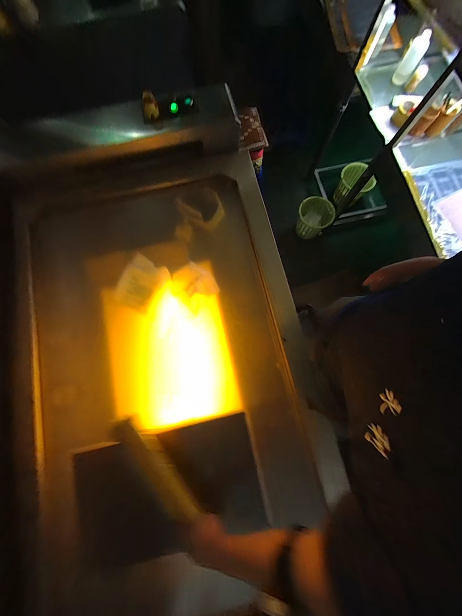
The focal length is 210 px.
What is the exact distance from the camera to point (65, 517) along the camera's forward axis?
67.0 cm

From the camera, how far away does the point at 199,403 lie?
32.04 inches

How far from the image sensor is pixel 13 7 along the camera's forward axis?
2.430 ft

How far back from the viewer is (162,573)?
2.178 ft

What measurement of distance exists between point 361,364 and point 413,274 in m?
0.267

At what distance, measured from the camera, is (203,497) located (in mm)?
568

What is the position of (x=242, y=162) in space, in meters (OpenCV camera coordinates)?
(0.042, -0.512, 0.747)

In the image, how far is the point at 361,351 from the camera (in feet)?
1.860

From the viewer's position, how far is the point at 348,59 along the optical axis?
3.775ft

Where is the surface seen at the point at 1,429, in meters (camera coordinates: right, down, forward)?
(-0.734, 0.390, 0.679)

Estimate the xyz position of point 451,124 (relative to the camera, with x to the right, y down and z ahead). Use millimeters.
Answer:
(1045, -872, 1005)

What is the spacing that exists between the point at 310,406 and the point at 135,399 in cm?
61.1

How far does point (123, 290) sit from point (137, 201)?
1.135 ft

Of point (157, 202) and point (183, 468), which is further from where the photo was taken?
point (157, 202)

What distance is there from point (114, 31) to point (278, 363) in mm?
1538

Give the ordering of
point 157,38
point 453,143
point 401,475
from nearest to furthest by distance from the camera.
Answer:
1. point 401,475
2. point 157,38
3. point 453,143

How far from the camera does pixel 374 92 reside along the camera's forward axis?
113.9cm

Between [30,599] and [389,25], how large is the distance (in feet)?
8.575

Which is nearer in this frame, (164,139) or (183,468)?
(183,468)

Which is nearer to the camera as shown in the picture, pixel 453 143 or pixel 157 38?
pixel 157 38

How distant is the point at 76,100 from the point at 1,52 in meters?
0.199

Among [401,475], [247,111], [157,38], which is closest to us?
[401,475]

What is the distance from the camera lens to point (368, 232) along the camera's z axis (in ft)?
4.762
